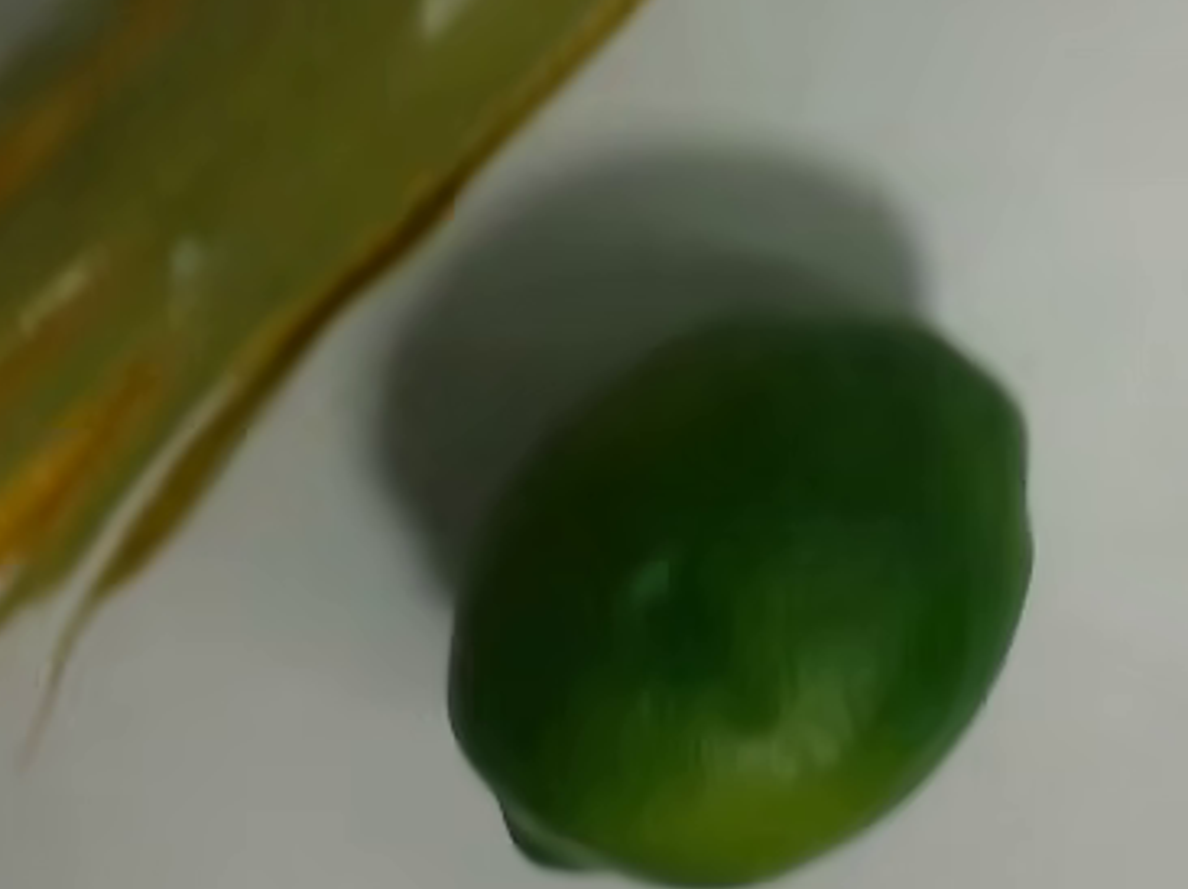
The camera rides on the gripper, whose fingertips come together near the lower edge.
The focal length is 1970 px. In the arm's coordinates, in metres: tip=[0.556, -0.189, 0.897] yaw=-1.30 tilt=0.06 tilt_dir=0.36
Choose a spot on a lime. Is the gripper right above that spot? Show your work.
Lime: pixel (744, 601)
Spot straight below the gripper: (656, 218)
Offset right in the image ≈ 0.009 m
Offset up in the image ≈ -0.030 m
Image right, in the arm's axes = (cos(yaw), sin(yaw)) = (cos(-1.30), sin(-1.30)) = (0.267, -0.964)
Image up, in the arm's axes = (-sin(yaw), cos(yaw)) = (0.964, 0.267)
Move = offset right · image right + offset up · image up = 0.009 · (0.267, -0.964) + (-0.030) · (0.964, 0.267) = (-0.027, -0.017) m
New position = tip + move = (0.556, -0.189) + (-0.027, -0.017) = (0.529, -0.206) m
Distance to move = √((-0.027)² + (-0.017)²) = 0.032 m
Lined up (within 0.02 m)? 0.032 ≥ 0.02, so no
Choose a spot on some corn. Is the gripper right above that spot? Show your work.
Corn: pixel (212, 219)
Spot straight below the gripper: (656, 218)
Offset right in the image ≈ -0.050 m
Offset up in the image ≈ 0.011 m
Image right, in the arm's axes = (cos(yaw), sin(yaw)) = (cos(-1.30), sin(-1.30)) = (0.267, -0.964)
Image up, in the arm's axes = (-sin(yaw), cos(yaw)) = (0.964, 0.267)
Move = offset right · image right + offset up · image up = -0.050 · (0.267, -0.964) + 0.011 · (0.964, 0.267) = (-0.003, 0.051) m
New position = tip + move = (0.556, -0.189) + (-0.003, 0.051) = (0.553, -0.138) m
Distance to move = √((-0.003)² + 0.051²) = 0.051 m
Lined up (within 0.02 m)? 0.051 ≥ 0.02, so no
